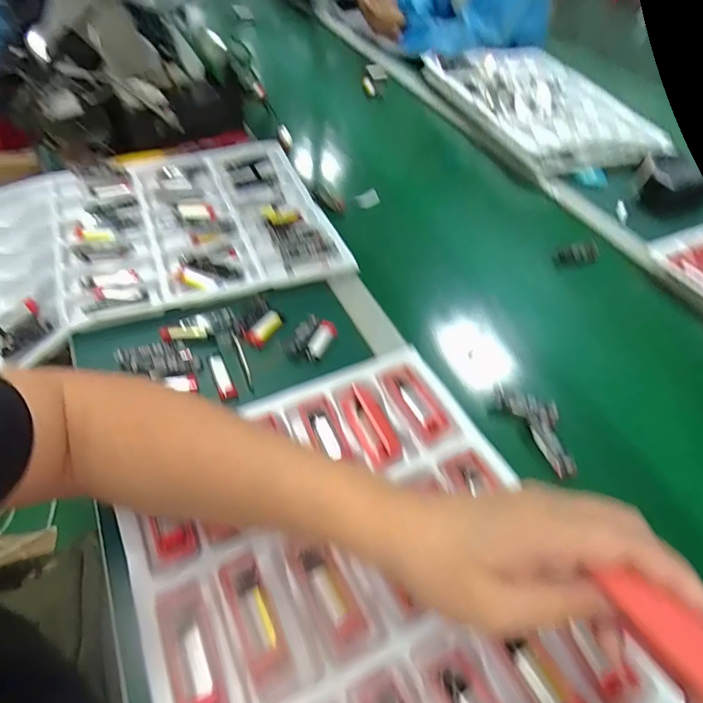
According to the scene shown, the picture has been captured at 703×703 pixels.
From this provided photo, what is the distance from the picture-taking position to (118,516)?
1.189 feet

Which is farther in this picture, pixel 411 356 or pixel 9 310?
pixel 9 310

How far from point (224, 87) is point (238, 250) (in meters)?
0.358

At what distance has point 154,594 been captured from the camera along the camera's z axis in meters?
0.349

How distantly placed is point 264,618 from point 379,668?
87mm

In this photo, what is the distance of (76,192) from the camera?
26.62 inches

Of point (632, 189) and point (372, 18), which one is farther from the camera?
point (372, 18)

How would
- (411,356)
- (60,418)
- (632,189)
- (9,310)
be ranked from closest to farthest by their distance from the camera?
1. (60,418)
2. (411,356)
3. (9,310)
4. (632,189)

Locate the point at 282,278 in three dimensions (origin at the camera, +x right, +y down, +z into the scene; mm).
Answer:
(-85, -91, 599)

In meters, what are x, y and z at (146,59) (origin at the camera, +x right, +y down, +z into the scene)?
(-0.355, -0.506, 0.840)

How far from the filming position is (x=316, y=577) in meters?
0.365

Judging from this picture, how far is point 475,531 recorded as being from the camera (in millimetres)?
242

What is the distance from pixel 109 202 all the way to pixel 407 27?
106.5 cm

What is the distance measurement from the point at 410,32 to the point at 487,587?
1.486 meters

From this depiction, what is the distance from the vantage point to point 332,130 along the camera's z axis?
5.274 feet

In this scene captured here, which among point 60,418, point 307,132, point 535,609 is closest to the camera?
point 535,609

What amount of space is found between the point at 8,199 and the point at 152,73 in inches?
11.74

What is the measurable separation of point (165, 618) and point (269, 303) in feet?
1.108

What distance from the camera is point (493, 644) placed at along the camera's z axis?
34.8 centimetres

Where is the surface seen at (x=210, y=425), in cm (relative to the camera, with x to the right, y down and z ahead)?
(-9.1, 4.8, 31.3)

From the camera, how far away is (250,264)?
60.0cm

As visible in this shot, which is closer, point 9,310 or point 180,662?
point 180,662

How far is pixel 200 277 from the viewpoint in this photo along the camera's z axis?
0.580m
